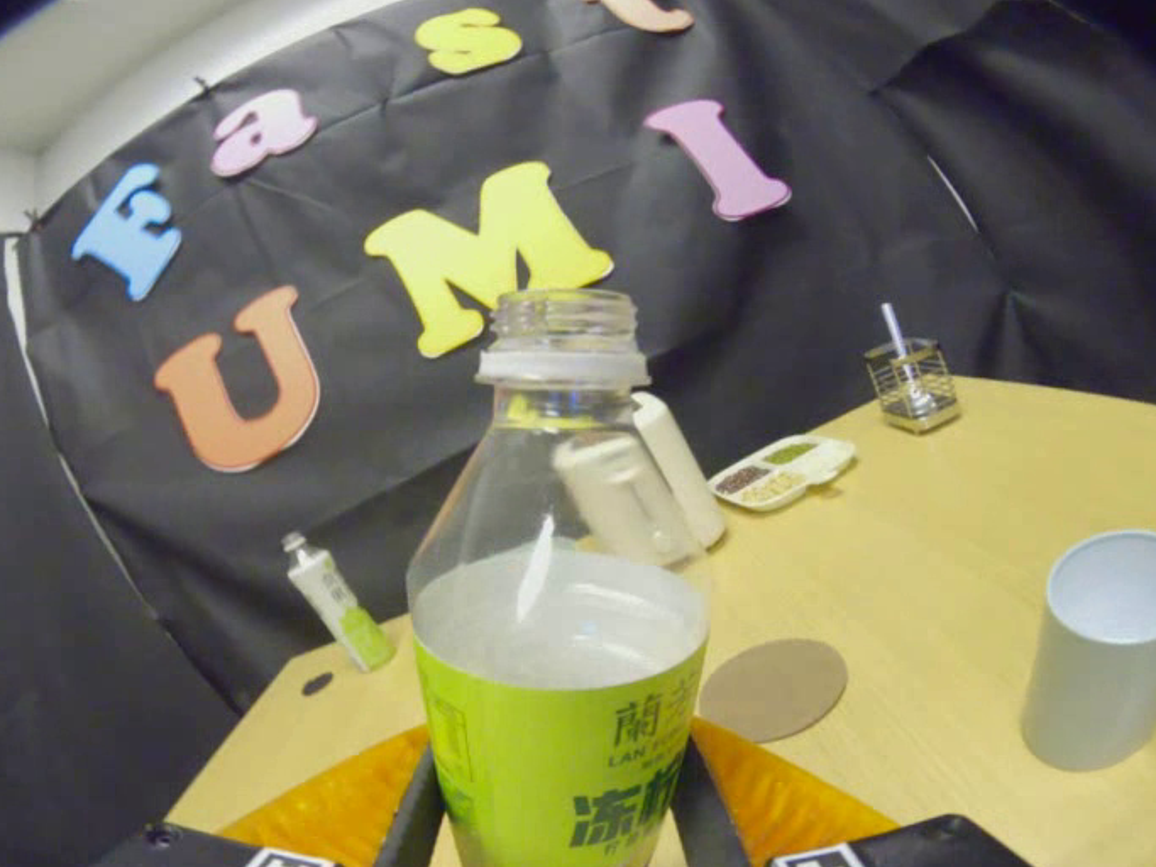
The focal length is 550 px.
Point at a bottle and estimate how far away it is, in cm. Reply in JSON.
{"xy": [559, 563], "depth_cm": 9.4}
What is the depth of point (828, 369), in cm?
78.5
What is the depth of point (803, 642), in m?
0.33
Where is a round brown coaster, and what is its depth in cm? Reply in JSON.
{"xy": [770, 695], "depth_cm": 29.3}
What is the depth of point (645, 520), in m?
0.10
